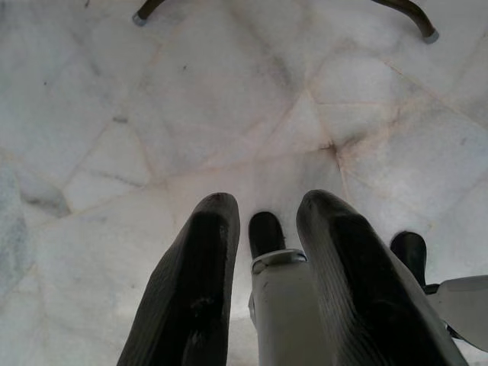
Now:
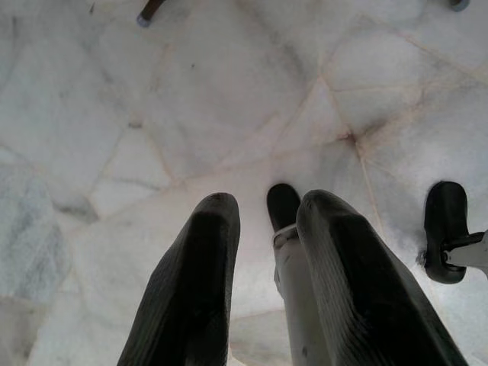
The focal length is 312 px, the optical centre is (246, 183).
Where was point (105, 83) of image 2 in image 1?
[93, 76]
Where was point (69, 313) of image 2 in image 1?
[24, 315]
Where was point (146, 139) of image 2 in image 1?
[130, 135]
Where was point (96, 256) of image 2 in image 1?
[63, 253]
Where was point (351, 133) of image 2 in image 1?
[333, 143]
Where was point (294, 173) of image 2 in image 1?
[277, 178]
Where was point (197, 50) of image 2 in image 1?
[190, 53]
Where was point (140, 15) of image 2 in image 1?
[136, 14]
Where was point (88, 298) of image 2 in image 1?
[48, 299]
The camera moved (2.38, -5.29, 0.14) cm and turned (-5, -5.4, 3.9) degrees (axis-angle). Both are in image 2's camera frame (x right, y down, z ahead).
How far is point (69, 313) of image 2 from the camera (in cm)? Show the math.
Same point in image 1: (24, 315)
Lens distortion: small
With the camera's turn undone = (24, 315) rotated by (5, 5.4, -3.9) degrees = (79, 290)
Parallax in y = 290 - 313 = -23 px
Pixels from centre = 290 - 183 = 107 px
Depth = (focal length * move down - pixels from centre * move ahead) / parallax = (312 * (-5.29) - 107 * 0.14) / (-23) = (-1650.48 - 14.98) / (-23) = -1665.46 / (-23) = 72.4 cm
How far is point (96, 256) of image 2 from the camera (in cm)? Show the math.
Same point in image 1: (63, 253)
Lens distortion: small
With the camera's turn undone = (63, 253) rotated by (5, 5.4, -3.9) degrees = (107, 233)
Parallax in y = 233 - 256 = -23 px
Pixels from centre = 233 - 183 = 50 px
Depth = (focal length * move down - pixels from centre * move ahead) / parallax = (312 * (-5.29) - 50 * 0.14) / (-23) = (-1650.48 - 7) / (-23) = -1657.48 / (-23) = 72.1 cm
